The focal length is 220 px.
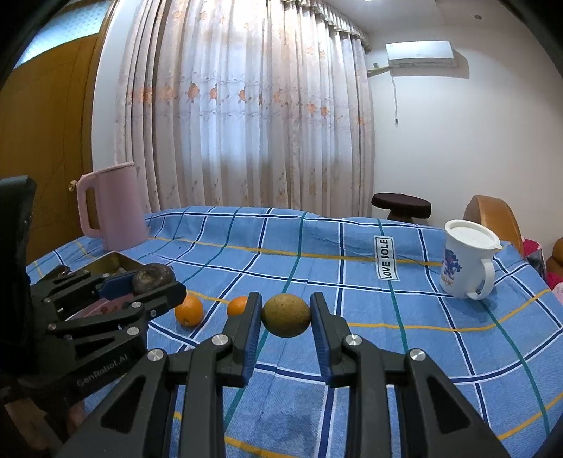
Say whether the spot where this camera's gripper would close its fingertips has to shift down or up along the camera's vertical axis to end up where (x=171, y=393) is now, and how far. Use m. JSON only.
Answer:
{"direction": "down", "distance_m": 0.018}

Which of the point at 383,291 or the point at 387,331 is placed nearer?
the point at 387,331

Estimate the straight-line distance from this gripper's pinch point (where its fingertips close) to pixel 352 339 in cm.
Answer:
6.0

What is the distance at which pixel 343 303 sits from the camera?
26.2 cm

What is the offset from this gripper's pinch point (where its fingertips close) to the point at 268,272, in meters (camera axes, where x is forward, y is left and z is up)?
(0.211, 0.025, -0.011)

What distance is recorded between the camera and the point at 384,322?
0.222 m

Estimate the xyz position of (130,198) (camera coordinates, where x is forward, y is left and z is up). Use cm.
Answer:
(43.3, 38.2, 10.9)

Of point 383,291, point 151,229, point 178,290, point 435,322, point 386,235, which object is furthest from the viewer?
point 151,229

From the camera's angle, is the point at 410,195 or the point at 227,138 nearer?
the point at 227,138

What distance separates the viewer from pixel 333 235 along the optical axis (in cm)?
38.3

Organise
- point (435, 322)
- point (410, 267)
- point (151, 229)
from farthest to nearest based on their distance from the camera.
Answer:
point (151, 229) → point (410, 267) → point (435, 322)

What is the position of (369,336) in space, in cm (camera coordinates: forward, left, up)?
(20.3, -9.2, -10.1)

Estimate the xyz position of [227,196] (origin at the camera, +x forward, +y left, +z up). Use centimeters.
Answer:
(134.0, 36.4, 29.7)

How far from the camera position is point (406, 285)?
289 mm

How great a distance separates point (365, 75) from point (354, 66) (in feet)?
0.613

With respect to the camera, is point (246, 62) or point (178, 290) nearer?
point (178, 290)

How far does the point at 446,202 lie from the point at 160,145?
2.591 meters

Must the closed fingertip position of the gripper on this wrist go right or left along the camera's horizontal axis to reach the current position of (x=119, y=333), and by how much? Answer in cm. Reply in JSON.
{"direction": "left", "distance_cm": 8.3}

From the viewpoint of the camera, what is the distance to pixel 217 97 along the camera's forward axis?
1.040 m

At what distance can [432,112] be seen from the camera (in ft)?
5.212

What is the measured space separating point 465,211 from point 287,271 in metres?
1.863

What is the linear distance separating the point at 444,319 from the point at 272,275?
0.261 metres

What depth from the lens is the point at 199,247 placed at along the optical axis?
1.428 ft

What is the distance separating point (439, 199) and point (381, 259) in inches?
88.09

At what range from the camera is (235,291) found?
11.44 inches

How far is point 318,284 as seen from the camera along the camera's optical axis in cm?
30.6

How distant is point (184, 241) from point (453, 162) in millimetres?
2488
